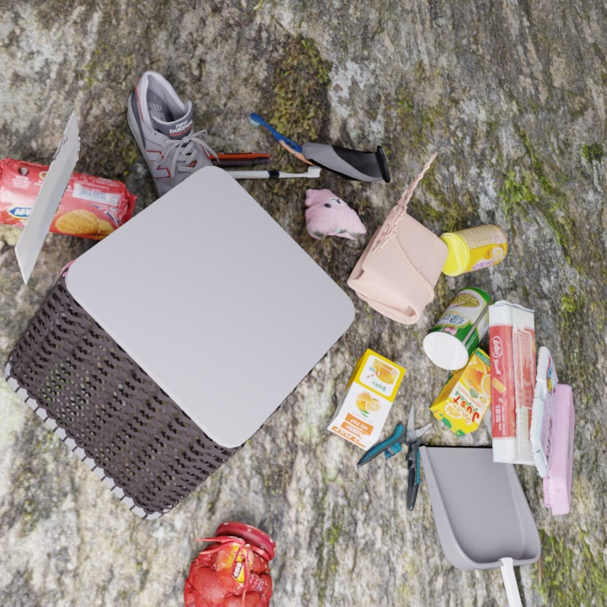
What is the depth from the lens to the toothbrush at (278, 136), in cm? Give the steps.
Opposite edges: (249, 116), (315, 164)
Actual size parallel to the image plane ≈ 12.3 cm
Size in pixels = √((315 - 249)² + (164 - 116)²) = 82 px
Focal length ≈ 770 px
Depth = focal length × actual size / size in pixels = 770 × 12.3 / 82 = 115.5 cm
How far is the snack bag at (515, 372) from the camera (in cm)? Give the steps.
Opposite edges: (512, 303), (512, 464)
Actual size parallel to the image plane ≈ 22.6 cm
Size in pixels = 464 - 303 = 161 px
Depth = focal length × actual size / size in pixels = 770 × 22.6 / 161 = 108.1 cm
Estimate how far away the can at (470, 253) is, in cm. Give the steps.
Opposite edges: (445, 259), (507, 246)
Actual size parallel to the image plane ≈ 9.9 cm
Size in pixels = √((507 - 445)² + (259 - 246)²) = 63 px
Depth = focal length × actual size / size in pixels = 770 × 9.9 / 63 = 121.0 cm
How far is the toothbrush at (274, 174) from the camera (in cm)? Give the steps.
Opposite edges: (228, 173), (320, 171)
Actual size parallel to the image plane ≈ 13.4 cm
Size in pixels = √((320 - 228)² + (173 - 171)²) = 92 px
Depth = focal length × actual size / size in pixels = 770 × 13.4 / 92 = 112.2 cm
